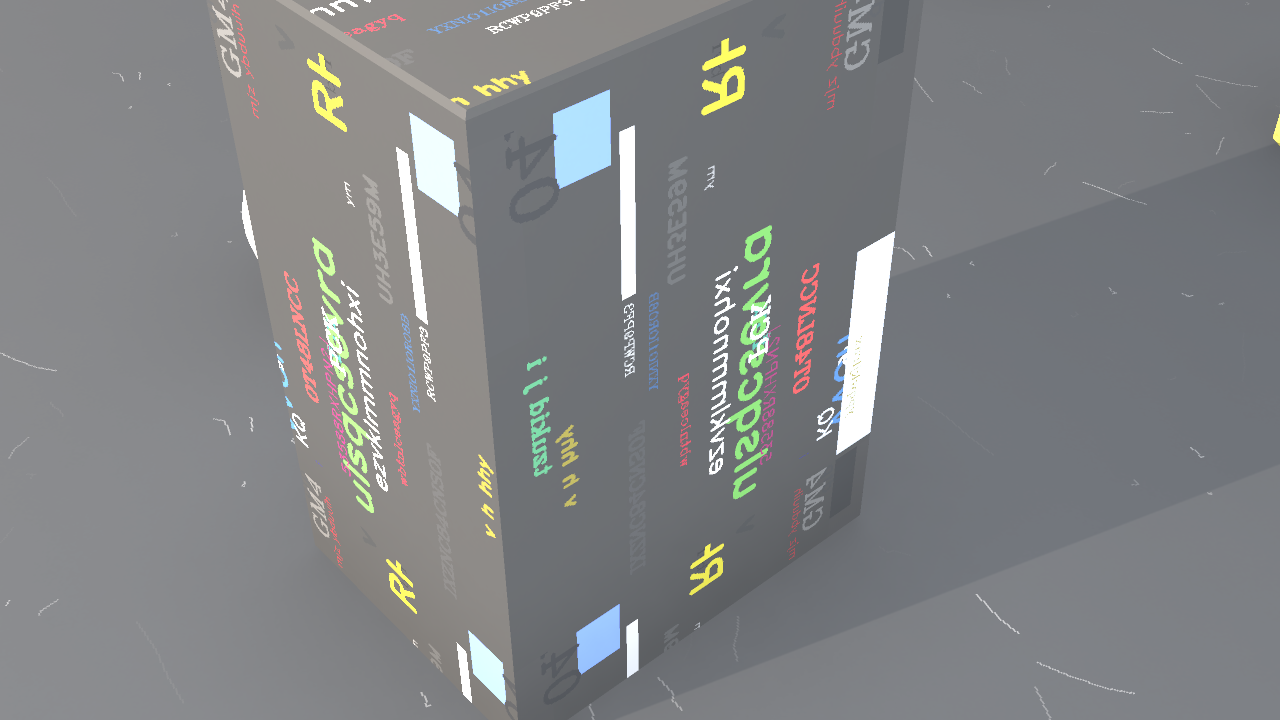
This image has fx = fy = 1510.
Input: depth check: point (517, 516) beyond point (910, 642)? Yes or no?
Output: no
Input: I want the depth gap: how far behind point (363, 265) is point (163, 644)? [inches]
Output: 2.1 in
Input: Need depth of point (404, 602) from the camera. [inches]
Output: 10.2 in
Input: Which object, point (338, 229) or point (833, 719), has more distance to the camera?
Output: point (833, 719)
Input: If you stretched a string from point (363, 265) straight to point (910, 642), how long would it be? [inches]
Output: 4.7 in
